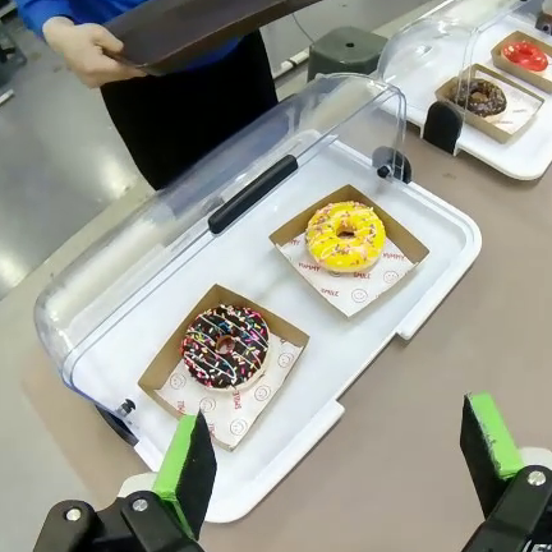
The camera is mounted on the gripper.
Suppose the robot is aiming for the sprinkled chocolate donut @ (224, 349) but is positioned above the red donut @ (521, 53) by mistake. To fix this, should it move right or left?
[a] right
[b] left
b
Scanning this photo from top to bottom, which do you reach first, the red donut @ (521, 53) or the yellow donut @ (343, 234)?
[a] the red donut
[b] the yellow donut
a
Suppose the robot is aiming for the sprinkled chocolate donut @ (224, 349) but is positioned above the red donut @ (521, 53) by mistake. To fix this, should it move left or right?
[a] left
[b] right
a
